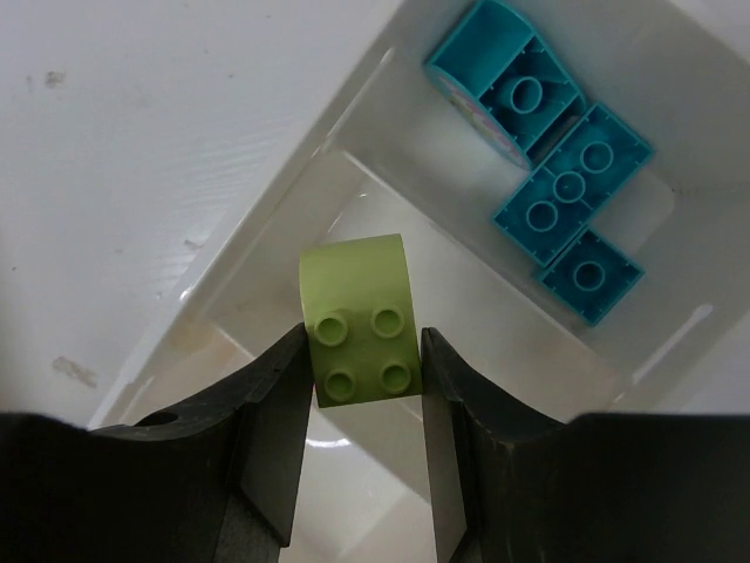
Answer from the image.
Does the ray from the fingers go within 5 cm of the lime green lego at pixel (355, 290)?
yes
